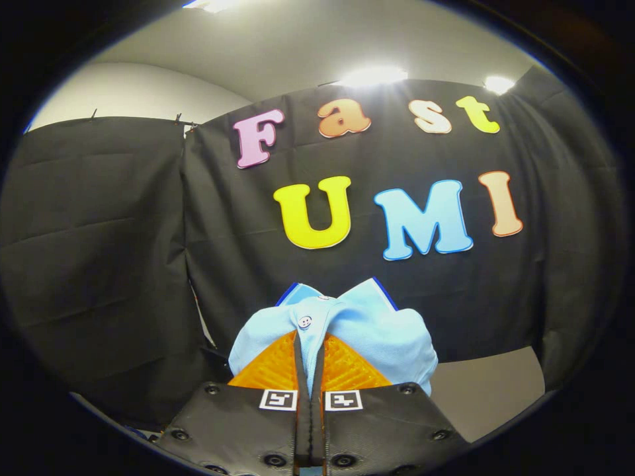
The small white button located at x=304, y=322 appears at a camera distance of 13.0 centimetres.
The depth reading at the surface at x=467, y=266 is 70.5 centimetres.
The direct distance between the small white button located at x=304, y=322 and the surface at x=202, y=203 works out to 98.4 centimetres.
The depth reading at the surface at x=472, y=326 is 68.5 centimetres.
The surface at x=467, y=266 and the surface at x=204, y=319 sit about 119.1 centimetres from each other.
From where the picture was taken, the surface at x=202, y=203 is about 91.5 centimetres away.
